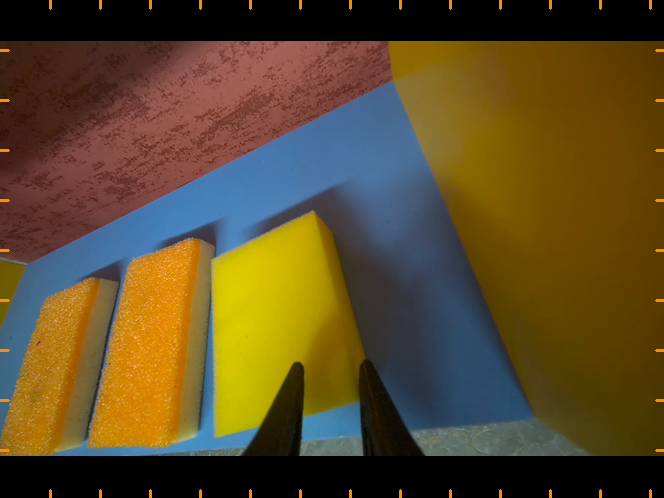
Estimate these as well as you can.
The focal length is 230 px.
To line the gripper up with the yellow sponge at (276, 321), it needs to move 2.3 cm to the left.
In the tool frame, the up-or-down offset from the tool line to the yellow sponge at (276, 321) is 0.7 cm up.
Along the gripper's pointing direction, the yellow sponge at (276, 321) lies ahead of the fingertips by 2.1 cm.
